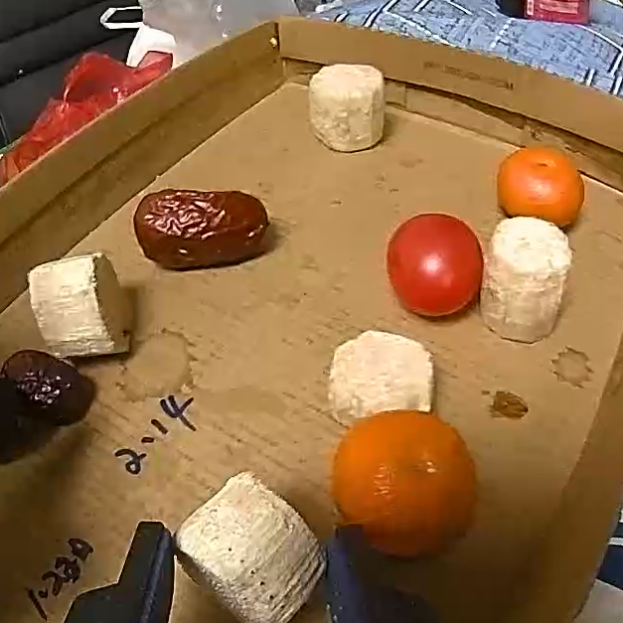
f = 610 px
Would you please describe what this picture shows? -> A dark two-fingered gripper reaches into a shallow cardboard box containing several off-white chunks, orange and red round produce, and wrinkled dried fruits.
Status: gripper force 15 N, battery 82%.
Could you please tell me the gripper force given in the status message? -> 15 N
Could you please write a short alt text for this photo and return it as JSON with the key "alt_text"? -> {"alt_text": "A gripper over a cardboard box holding pale chunks, orange and red round produce, and wrinkled dark dried fruits."}
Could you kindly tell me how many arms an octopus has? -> Eight arms.
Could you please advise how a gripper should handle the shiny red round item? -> Gently, with a light grip.
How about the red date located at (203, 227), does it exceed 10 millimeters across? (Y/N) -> Y
